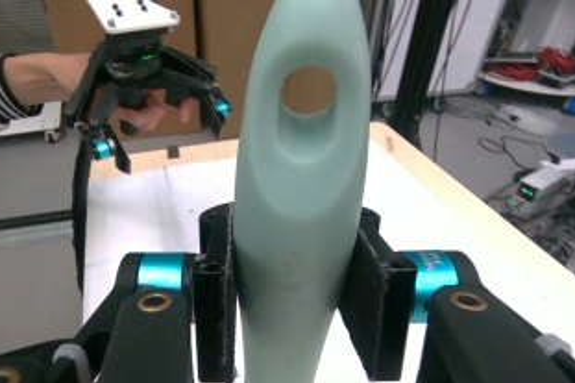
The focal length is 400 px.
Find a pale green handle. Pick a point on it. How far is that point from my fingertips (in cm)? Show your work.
Where the fingertips would meet: pixel (275, 245), depth ~ 11.2 cm
Pale green handle: pixel (302, 152), depth ~ 7.2 cm
Ahead = object depth - fingertip depth = 7.2 - 11.2 = -4.0 cm
Right of the fingertips ~ 0.2 cm
Down from the fingertips ~ -1.9 cm
Total distance = sqrt(ahead**2 + right**2 + down**2) = sqrt((-4.0)**2 + 0.2**2 + (-1.9)**2) = 4.4 cm
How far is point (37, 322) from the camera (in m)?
1.252
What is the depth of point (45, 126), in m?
2.162
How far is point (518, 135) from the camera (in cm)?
213.9
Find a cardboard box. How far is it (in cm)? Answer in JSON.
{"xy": [76, 30], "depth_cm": 176.6}
